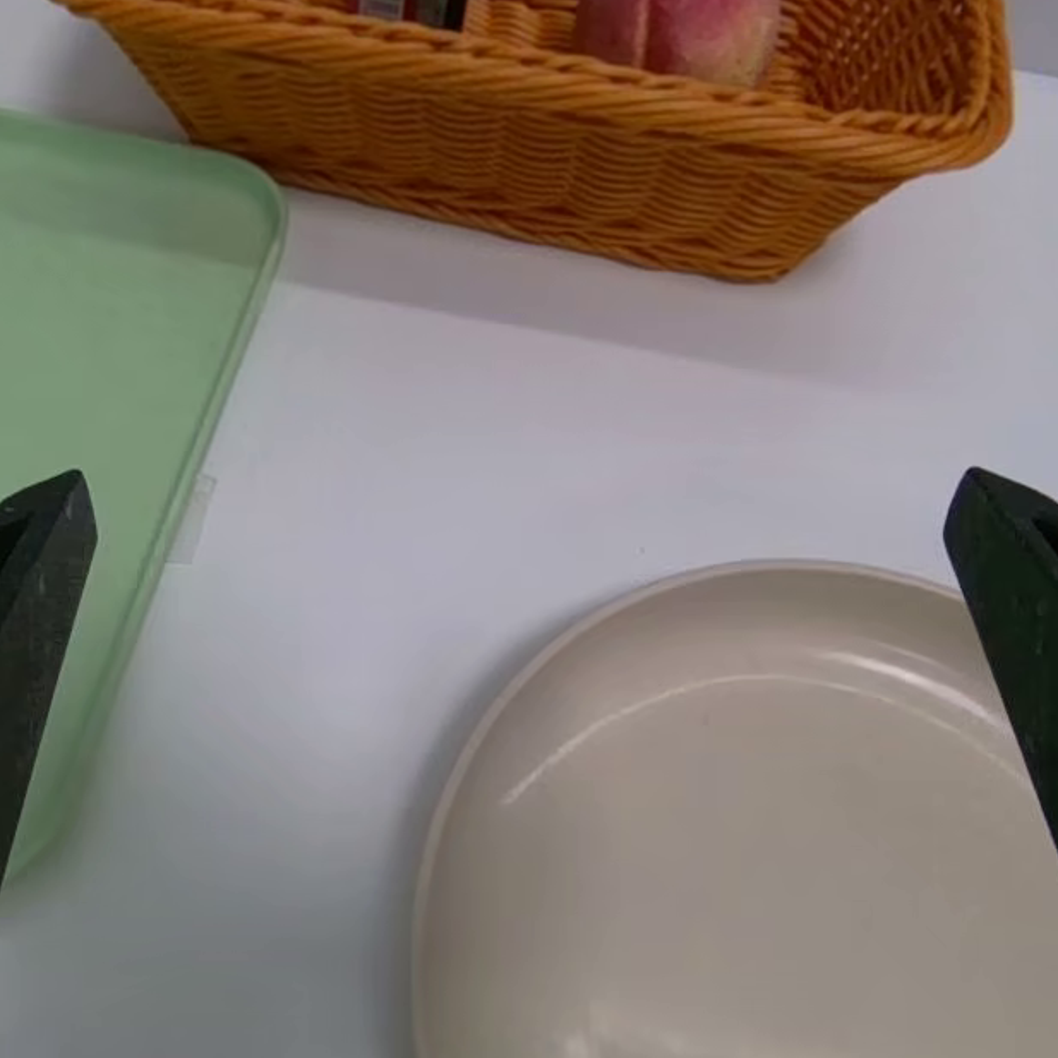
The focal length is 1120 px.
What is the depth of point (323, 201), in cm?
41.0
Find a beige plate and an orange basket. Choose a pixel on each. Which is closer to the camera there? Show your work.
Beige plate: pixel (750, 943), depth ~ 26.6 cm
Orange basket: pixel (475, 129), depth ~ 35.1 cm
Comparison: 26.6 < 35.1
Answer: beige plate
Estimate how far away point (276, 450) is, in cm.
34.5
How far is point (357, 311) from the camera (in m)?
0.381
